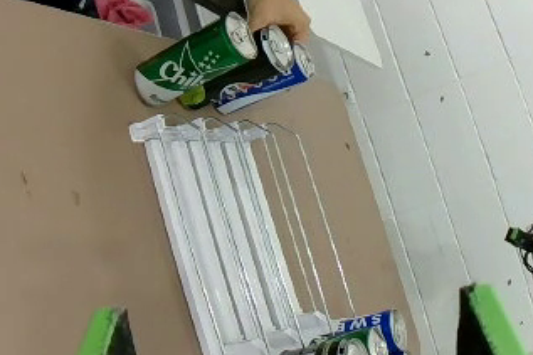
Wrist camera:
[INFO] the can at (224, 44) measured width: 4.7cm
